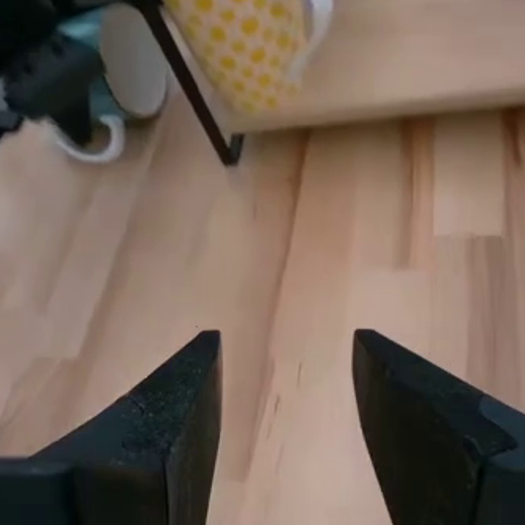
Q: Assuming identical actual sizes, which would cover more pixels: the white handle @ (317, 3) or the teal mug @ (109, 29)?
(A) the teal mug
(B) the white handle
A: B
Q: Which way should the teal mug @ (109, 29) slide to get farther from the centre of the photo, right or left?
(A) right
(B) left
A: B
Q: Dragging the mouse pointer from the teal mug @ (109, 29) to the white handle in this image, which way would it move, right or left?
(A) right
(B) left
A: A
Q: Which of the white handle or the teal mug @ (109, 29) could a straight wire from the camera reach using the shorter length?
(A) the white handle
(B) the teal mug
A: A
